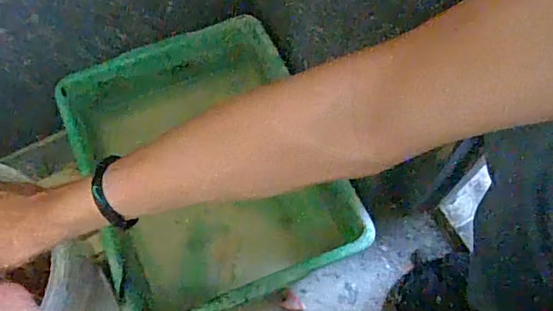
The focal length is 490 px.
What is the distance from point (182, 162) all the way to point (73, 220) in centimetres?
11.2

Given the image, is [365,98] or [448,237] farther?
[448,237]

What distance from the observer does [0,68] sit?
0.64m

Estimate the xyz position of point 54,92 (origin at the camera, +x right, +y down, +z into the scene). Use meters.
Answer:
(-0.311, -0.087, 0.690)

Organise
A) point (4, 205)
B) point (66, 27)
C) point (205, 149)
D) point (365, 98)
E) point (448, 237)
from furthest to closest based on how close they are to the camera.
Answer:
point (448, 237) > point (66, 27) > point (4, 205) > point (205, 149) > point (365, 98)

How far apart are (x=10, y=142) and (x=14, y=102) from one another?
68 mm

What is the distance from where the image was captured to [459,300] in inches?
25.76

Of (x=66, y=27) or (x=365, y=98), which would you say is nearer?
(x=365, y=98)

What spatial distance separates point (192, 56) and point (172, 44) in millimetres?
37

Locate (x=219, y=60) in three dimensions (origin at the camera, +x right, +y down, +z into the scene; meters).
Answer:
(-0.089, -0.148, 0.769)

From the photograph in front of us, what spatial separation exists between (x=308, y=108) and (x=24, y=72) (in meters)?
0.51

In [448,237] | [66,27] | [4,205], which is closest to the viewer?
[4,205]

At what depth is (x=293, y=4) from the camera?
1.992ft

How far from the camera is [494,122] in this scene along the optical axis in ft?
0.85

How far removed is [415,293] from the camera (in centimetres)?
67.8

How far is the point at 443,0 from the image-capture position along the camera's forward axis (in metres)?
0.34

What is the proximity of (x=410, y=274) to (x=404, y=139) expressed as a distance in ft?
1.50

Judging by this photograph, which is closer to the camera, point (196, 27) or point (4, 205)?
point (4, 205)

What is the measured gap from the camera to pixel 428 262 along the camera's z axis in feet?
2.25

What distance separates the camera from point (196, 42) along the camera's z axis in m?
0.74

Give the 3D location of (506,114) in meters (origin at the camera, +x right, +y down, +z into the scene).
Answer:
(0.120, -0.021, 0.256)

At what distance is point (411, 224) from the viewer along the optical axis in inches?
28.33

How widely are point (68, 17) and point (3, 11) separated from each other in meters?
0.08
